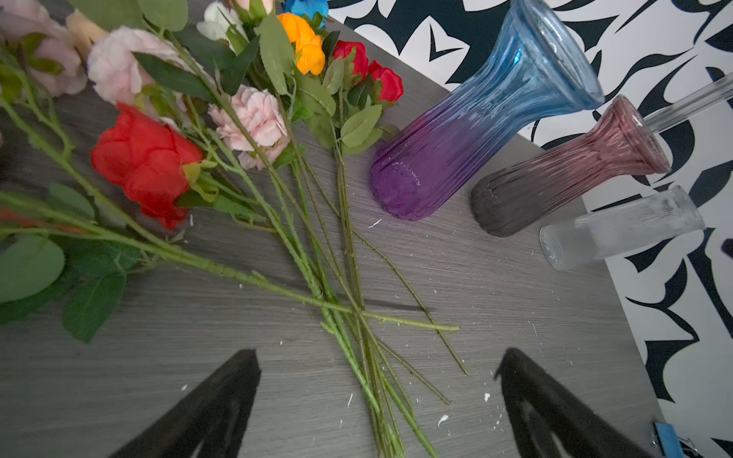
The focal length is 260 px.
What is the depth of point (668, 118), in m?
0.643
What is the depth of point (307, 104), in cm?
29.3
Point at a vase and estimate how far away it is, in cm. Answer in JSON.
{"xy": [535, 80], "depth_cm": 20.5}
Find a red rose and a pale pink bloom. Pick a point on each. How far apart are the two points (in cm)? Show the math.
Red rose: at (141, 151), depth ~ 17.1 cm
Pale pink bloom: at (255, 104), depth ~ 22.5 cm
Gap across the image ~ 7.4 cm
Depth gap = 22.5 - 17.1 = 5.4 cm
Straight-line distance = sqrt(gap across the image**2 + depth gap**2) = sqrt(7.4**2 + 5.4**2) = 9.2 cm
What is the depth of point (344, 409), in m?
0.229
